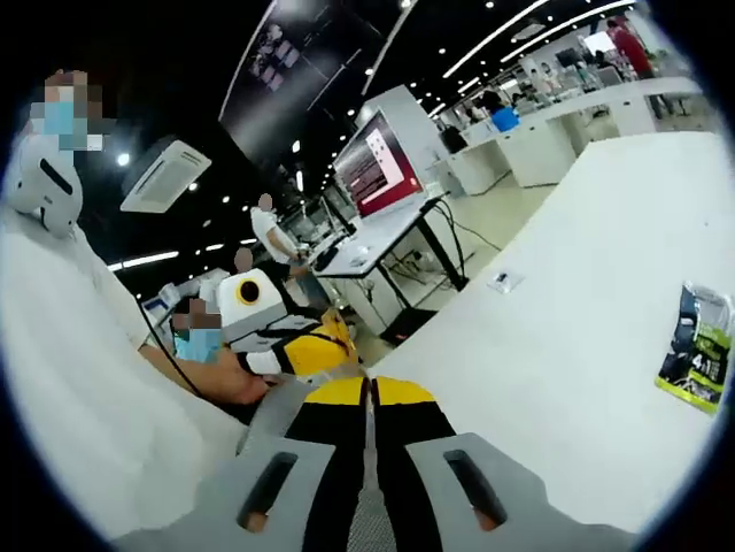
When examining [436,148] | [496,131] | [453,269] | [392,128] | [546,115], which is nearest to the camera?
[392,128]

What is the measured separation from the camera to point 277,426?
0.755 feet

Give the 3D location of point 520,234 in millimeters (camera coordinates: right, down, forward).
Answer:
(366, -91, 505)

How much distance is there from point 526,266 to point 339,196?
5118 mm

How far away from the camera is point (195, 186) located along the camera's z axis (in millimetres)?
2896

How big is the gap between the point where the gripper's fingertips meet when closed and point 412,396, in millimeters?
40

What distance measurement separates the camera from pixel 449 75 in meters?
4.200

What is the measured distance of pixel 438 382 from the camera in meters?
0.333

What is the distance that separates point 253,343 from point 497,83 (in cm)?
662.8

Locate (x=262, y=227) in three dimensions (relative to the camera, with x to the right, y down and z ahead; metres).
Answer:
(-1.022, -0.424, 2.128)

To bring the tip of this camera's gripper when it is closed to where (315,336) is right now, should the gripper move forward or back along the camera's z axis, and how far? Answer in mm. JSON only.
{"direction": "forward", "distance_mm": 44}

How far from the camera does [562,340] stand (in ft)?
0.777

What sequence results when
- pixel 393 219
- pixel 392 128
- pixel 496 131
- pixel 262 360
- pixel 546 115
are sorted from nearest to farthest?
pixel 262 360
pixel 392 128
pixel 393 219
pixel 546 115
pixel 496 131

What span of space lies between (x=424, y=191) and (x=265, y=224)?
6.484 feet

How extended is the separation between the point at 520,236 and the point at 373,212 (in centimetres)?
43.2

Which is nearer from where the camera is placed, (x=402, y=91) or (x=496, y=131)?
(x=496, y=131)

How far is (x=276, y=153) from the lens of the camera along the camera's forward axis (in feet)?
2.176

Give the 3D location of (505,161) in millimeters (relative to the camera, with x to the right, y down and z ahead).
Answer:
(2186, -1772, 3184)

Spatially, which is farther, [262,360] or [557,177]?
[557,177]

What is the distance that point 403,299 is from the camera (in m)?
1.712

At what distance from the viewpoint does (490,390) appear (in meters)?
0.262

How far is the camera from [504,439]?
0.190m

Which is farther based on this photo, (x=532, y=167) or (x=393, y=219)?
(x=532, y=167)

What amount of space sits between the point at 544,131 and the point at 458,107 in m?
3.606

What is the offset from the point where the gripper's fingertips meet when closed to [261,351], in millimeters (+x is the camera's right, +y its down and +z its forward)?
(-105, 14, 60)

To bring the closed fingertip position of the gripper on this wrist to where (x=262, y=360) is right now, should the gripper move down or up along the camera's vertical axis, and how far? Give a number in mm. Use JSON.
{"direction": "down", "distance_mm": 21}

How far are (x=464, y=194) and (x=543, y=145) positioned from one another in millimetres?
2116
